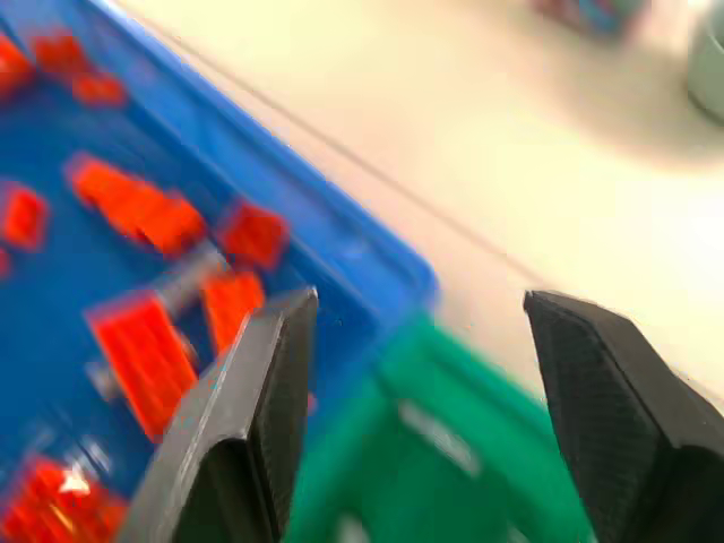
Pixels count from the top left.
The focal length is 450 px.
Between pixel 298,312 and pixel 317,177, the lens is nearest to pixel 298,312.
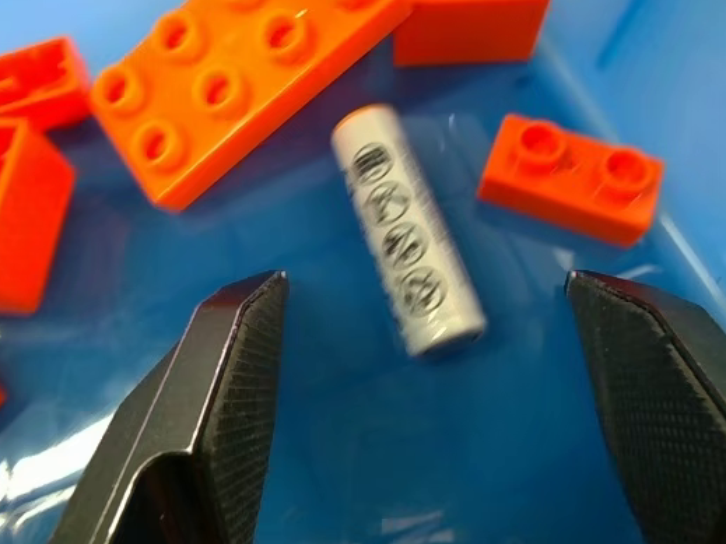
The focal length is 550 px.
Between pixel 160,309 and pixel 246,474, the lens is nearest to pixel 246,474.
